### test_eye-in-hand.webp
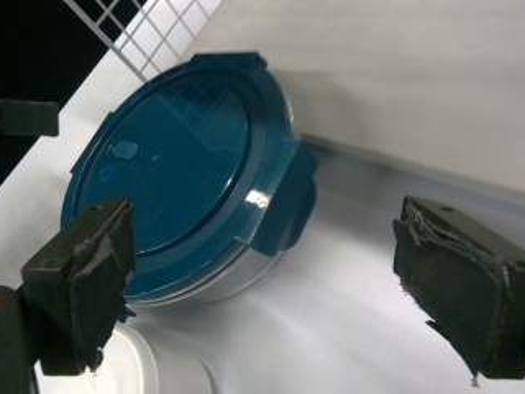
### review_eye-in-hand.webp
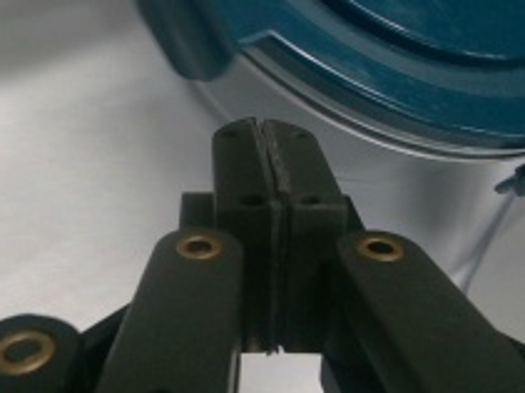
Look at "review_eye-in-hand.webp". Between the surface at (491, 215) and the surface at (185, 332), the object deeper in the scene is the surface at (491, 215).
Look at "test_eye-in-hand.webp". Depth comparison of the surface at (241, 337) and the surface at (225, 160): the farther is the surface at (241, 337).
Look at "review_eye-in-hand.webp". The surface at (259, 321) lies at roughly 9 centimeters from the camera.
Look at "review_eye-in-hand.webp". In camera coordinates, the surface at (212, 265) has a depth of 7 centimeters.
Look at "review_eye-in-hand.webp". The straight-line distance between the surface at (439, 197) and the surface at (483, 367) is 14 centimeters.
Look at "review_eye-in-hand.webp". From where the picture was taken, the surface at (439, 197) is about 20 centimeters away.
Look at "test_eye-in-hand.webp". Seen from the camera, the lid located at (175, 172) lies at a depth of 18 centimeters.
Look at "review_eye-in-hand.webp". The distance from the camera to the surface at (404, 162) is 20 centimeters.
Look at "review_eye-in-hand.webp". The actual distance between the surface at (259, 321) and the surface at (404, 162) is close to 13 centimeters.
